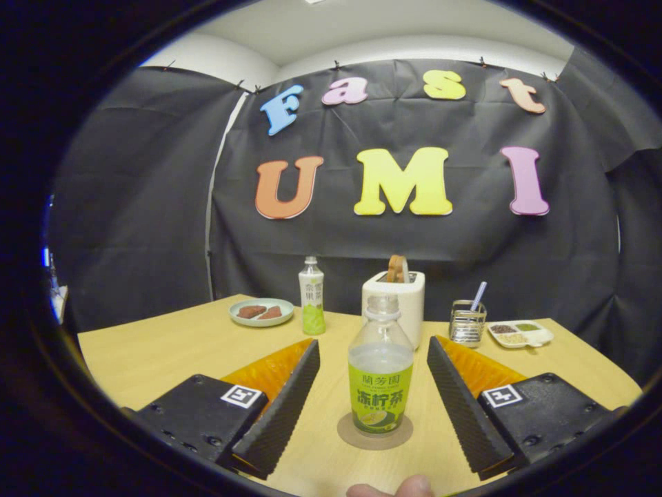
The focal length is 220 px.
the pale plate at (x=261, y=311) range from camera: 0.633 m
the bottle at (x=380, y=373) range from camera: 0.146 m
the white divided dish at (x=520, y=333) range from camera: 0.350 m
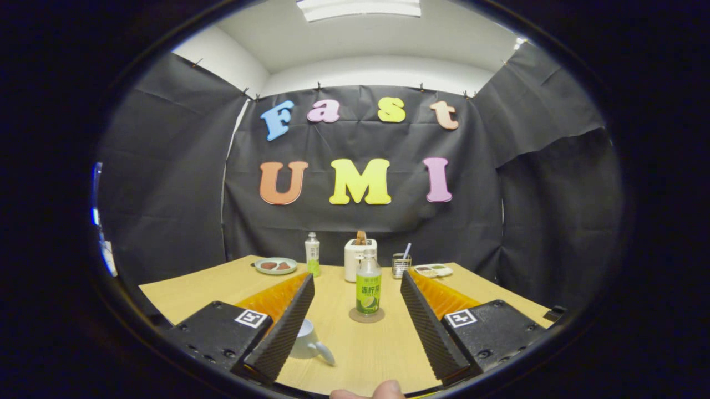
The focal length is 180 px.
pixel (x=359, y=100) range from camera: 1.059 m
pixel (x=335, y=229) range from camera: 0.962 m
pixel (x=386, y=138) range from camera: 1.023 m
